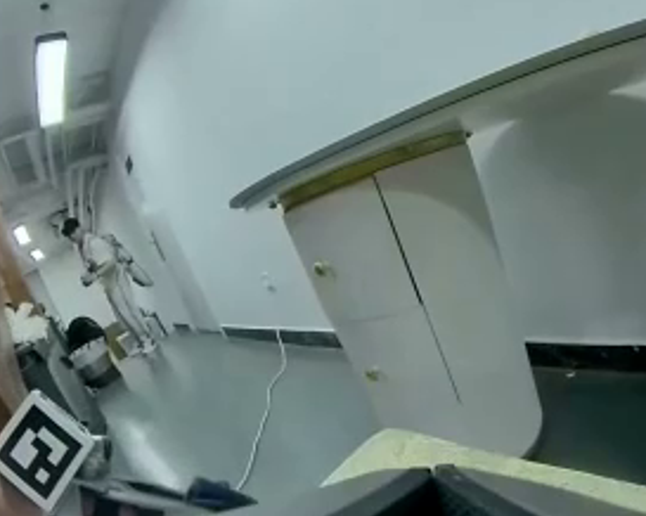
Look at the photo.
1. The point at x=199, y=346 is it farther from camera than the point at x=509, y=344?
yes
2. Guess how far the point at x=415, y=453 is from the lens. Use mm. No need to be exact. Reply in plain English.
Looks like 324 mm.
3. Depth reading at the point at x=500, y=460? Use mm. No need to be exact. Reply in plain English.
265 mm or so.
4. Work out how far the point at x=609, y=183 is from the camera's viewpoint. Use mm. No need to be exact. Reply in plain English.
That's 636 mm.
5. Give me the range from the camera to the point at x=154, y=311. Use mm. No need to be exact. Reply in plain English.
Its depth is about 4897 mm.
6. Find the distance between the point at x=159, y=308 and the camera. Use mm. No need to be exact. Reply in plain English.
4646 mm, roughly.
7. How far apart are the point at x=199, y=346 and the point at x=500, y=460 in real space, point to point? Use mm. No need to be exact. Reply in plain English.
~3259 mm
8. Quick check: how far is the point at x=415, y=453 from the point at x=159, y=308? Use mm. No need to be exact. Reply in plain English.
They're about 4867 mm apart.
